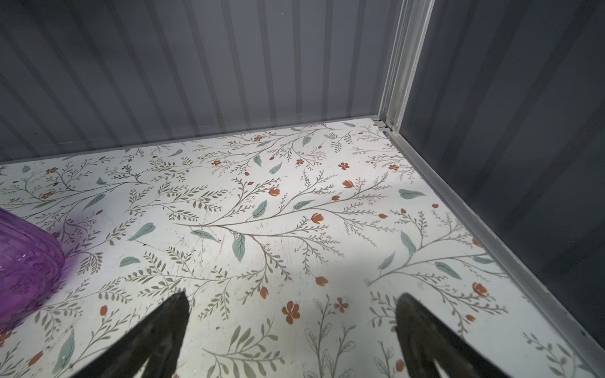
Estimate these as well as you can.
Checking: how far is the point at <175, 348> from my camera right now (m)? 0.081
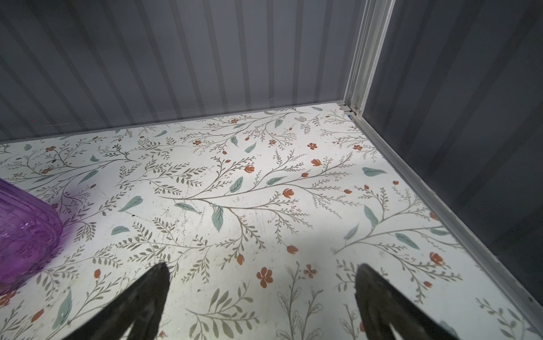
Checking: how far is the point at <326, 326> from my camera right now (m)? 0.162
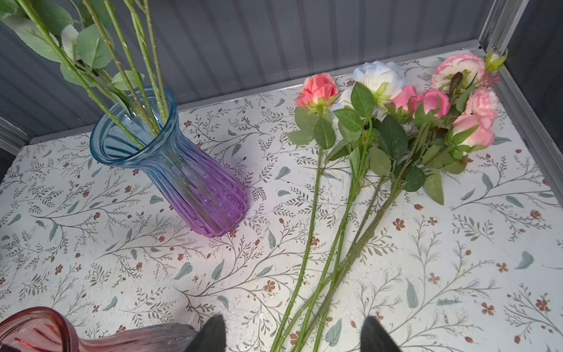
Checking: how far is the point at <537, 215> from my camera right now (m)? 0.332
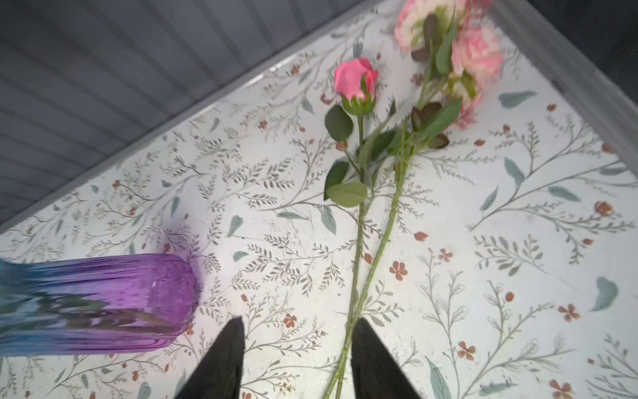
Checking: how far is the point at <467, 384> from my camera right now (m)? 0.239
